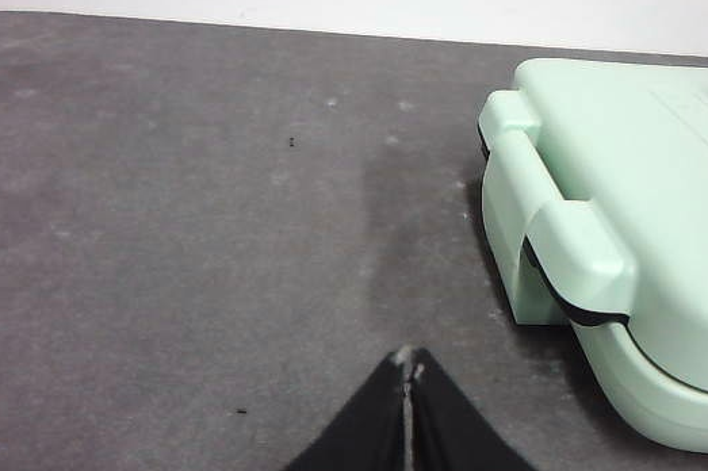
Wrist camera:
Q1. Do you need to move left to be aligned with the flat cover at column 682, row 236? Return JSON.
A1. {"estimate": false}

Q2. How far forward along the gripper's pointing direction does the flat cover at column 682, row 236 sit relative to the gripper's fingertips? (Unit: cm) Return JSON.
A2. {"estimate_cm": 10.7}

